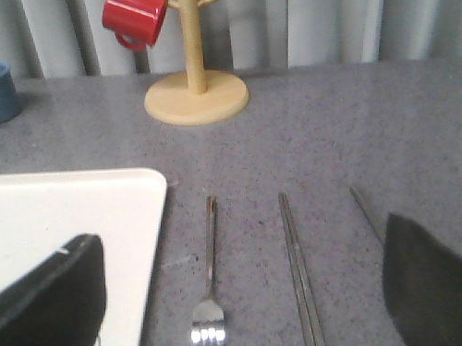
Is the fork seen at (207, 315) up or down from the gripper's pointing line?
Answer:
Down
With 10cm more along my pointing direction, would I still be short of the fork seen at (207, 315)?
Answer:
Yes
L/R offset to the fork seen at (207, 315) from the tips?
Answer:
2.8cm left
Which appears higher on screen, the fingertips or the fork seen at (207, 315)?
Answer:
The fingertips
